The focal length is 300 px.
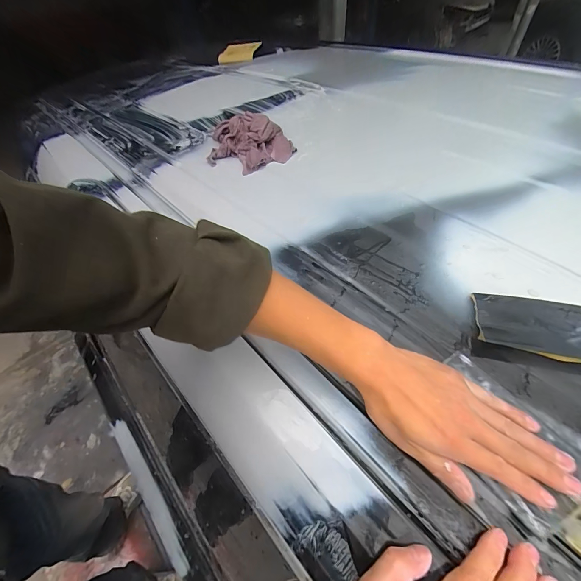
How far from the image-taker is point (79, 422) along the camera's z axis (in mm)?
2061

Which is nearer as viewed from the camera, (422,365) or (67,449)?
(422,365)

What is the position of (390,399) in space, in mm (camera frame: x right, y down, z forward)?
(88, 96, 271)

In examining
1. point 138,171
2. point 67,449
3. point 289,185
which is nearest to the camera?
point 289,185

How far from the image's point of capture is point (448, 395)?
0.883ft

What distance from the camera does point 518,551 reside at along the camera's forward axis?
0.233m

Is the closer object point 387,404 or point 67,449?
point 387,404

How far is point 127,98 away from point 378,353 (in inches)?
47.62

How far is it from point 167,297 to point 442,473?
27.2 cm

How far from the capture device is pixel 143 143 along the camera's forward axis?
0.759m

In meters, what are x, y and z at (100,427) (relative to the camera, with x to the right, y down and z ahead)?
(-1.266, 0.908, 2.011)

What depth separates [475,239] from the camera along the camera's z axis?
16.38 inches

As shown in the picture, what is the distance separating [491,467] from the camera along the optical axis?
0.833ft

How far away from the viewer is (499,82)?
88.0cm

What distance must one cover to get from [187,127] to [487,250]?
73.7 centimetres

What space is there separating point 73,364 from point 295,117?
2534mm

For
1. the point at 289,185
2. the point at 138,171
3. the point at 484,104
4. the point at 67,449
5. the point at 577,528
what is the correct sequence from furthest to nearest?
the point at 67,449 > the point at 484,104 > the point at 138,171 > the point at 289,185 > the point at 577,528

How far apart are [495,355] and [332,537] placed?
24.1 centimetres

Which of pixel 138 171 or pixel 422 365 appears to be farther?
pixel 138 171

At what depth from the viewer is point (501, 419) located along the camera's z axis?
0.887ft

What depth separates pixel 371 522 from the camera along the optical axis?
10.23 inches

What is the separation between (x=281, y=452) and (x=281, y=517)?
0.199 ft

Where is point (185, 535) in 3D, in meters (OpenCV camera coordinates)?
(-0.234, 0.543, 0.676)
